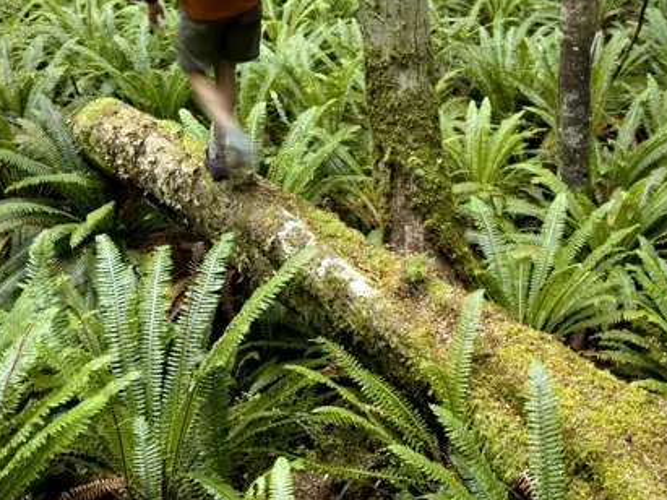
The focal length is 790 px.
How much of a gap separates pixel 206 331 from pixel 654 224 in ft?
9.22

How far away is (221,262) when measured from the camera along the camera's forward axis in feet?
10.8

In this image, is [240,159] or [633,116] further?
[633,116]

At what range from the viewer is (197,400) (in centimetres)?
303

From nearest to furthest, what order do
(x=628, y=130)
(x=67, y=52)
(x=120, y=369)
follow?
(x=120, y=369), (x=628, y=130), (x=67, y=52)

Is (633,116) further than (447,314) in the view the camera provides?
Yes

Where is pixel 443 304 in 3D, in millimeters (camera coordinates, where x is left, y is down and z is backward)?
(-442, 210, -3171)

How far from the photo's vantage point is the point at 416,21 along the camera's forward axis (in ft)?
11.8

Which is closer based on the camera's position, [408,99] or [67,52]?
[408,99]

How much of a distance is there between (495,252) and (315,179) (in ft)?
4.67

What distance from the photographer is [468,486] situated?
275 centimetres

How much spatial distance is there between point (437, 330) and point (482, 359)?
213mm

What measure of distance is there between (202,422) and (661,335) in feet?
7.15

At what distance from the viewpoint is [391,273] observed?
3315 mm

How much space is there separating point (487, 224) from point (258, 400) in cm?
147

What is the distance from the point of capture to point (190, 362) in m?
3.15

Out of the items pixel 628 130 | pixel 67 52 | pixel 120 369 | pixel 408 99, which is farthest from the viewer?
pixel 67 52

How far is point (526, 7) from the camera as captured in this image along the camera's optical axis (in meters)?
8.06

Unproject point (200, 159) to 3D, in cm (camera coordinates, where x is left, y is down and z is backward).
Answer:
(70, -48, -417)

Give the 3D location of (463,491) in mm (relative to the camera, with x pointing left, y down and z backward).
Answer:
(-394, 716, -2458)

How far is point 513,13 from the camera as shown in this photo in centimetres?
809

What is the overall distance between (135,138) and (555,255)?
2405mm

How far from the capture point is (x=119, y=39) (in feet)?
20.5
